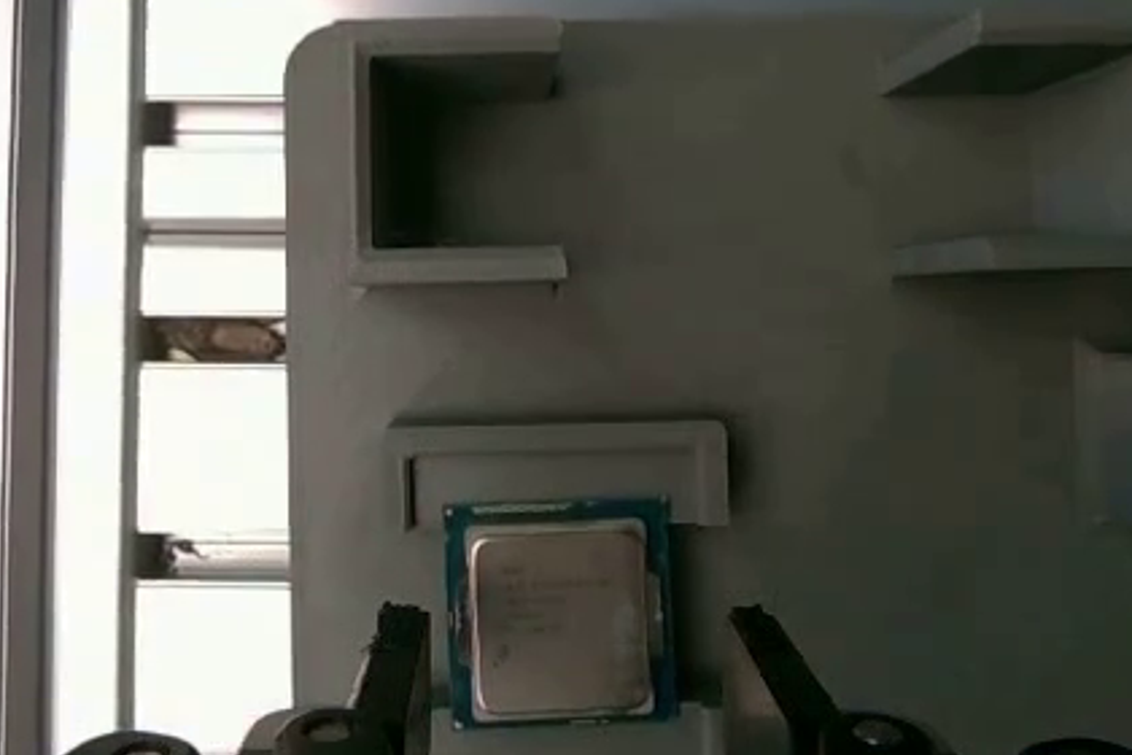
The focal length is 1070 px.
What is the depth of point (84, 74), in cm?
19.9
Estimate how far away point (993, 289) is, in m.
0.191
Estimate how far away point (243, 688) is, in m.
0.195
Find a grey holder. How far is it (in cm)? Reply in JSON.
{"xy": [1103, 141], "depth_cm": 17.0}
